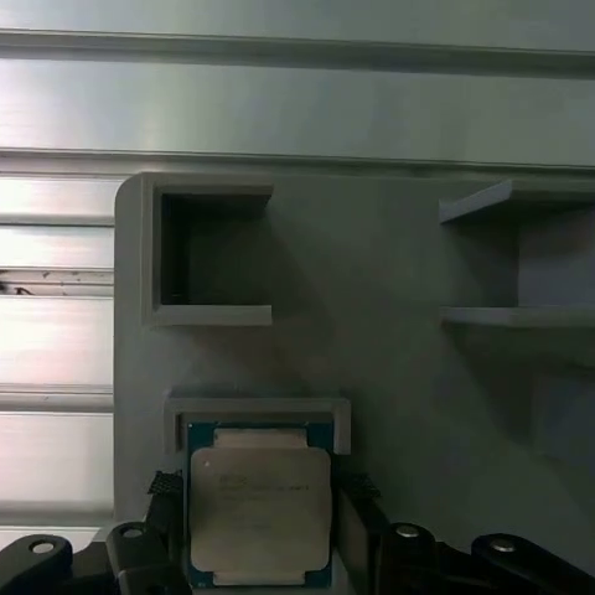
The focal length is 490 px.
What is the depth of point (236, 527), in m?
0.15
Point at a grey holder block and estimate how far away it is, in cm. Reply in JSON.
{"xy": [552, 248], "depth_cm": 14.6}
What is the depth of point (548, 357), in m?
0.16
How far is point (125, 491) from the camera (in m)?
0.16
